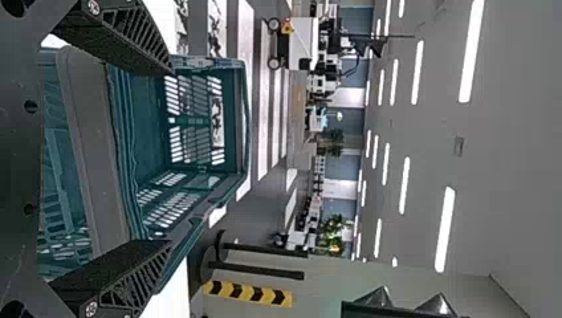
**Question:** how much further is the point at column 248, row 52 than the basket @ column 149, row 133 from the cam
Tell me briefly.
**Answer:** About 9.5ft further away.

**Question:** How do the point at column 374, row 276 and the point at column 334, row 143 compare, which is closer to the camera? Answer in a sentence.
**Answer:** The closer one is the point at column 374, row 276.

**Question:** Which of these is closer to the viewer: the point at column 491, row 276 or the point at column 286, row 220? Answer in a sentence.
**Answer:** Pretty sure it's the point at column 491, row 276.

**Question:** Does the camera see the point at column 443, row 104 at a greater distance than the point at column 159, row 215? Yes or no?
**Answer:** yes

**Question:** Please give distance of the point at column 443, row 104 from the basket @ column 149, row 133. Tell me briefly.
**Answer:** Just about 15.9ft.

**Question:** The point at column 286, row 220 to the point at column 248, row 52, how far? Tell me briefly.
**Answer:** 16.8ft

